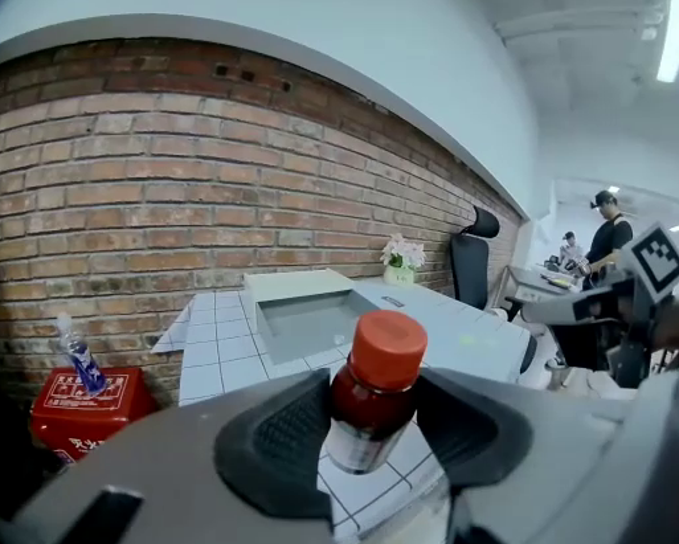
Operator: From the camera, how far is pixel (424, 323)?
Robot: About 491 millimeters
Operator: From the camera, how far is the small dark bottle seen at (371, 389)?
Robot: About 72 millimeters
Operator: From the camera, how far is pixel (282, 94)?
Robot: About 484 millimeters
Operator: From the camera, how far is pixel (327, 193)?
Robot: About 658 millimeters
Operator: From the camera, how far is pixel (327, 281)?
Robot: About 525 millimeters
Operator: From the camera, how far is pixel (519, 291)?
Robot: About 1170 millimeters
